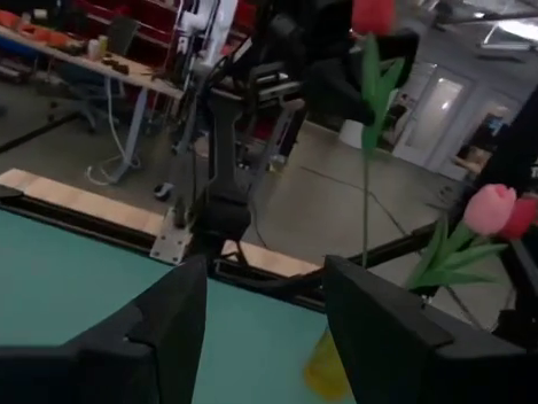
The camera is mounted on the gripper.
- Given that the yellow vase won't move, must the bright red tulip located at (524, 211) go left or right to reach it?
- left
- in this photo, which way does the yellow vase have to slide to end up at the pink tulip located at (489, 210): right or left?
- right
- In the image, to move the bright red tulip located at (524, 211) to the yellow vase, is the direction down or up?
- down
